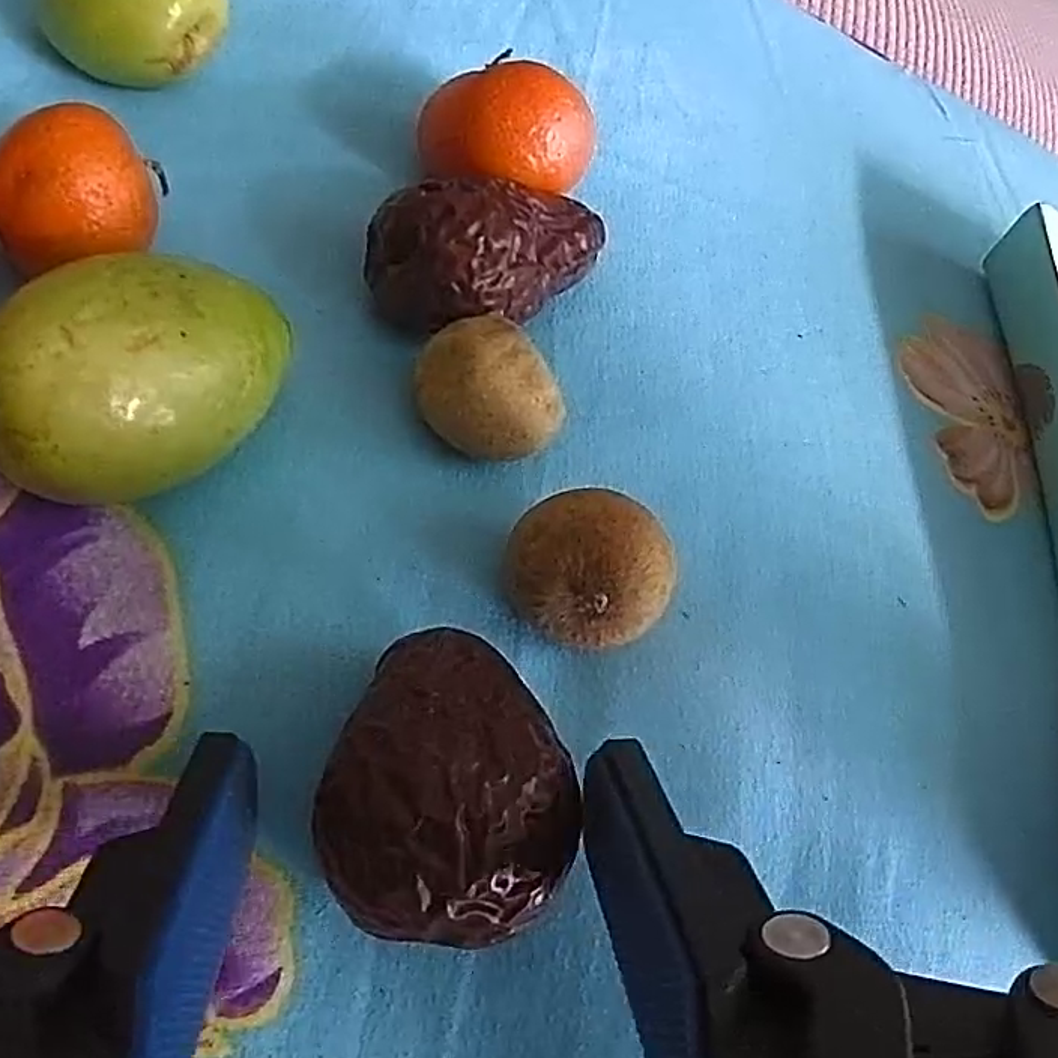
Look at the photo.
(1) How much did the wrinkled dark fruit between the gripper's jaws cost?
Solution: The photo doesn't show what it cost, so I can't tell.
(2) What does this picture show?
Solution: A gripper with black and blue jaws is positioned around a wrinkled dark fruit on a blue floral cloth, with orange, green, brown and other dark fruits nearby.
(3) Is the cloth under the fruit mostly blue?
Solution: Yes, the cloth is mostly blue.
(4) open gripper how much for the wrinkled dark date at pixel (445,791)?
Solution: 33 millimeters
